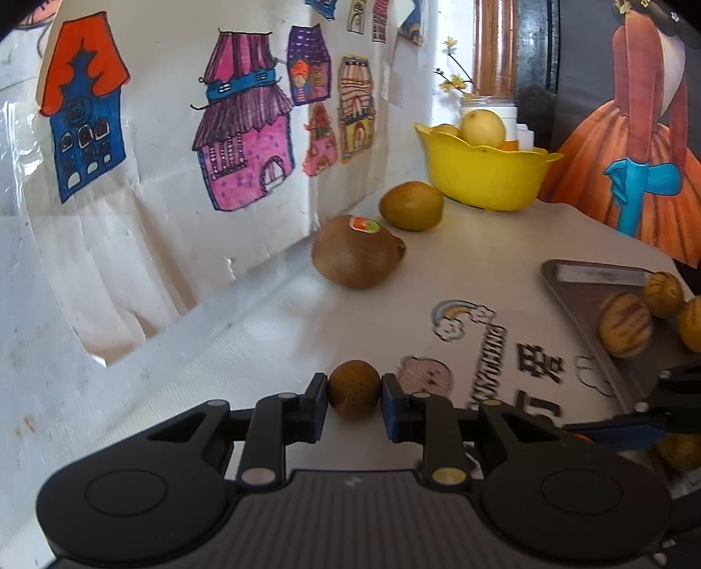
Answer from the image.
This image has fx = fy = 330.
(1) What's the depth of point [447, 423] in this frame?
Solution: About 8.3 centimeters.
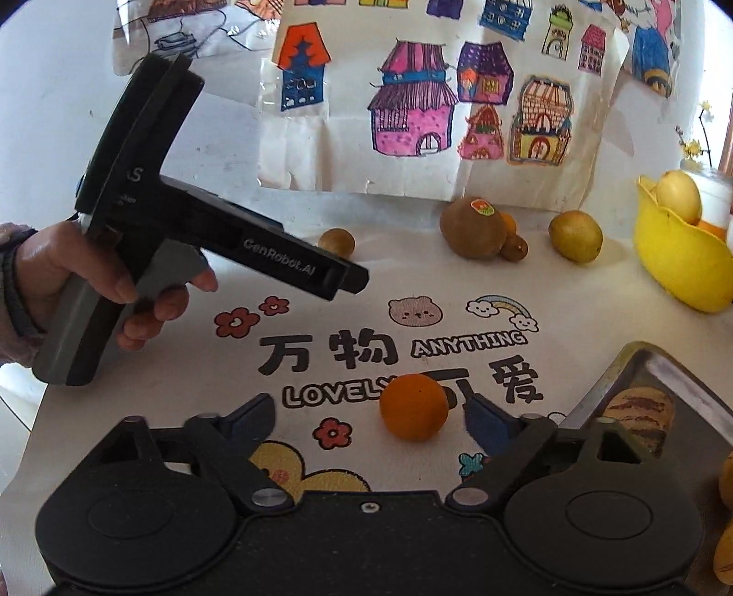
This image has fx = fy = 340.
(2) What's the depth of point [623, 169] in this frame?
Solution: About 32.5 centimeters.
